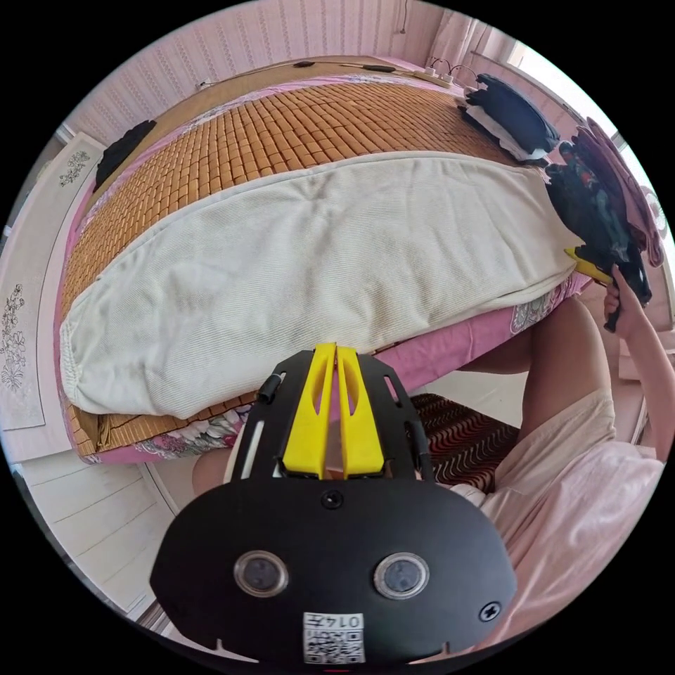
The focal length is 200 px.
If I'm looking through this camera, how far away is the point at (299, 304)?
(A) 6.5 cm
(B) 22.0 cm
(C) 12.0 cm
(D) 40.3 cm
B

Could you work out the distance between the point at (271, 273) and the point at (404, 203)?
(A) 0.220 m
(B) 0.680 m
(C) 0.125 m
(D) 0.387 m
A

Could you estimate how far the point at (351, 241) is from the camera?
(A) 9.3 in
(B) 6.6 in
A

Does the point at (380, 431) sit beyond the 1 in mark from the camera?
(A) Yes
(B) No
A

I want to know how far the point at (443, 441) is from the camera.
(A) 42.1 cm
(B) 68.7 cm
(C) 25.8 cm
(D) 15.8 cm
A

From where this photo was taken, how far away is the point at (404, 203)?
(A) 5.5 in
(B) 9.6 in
B

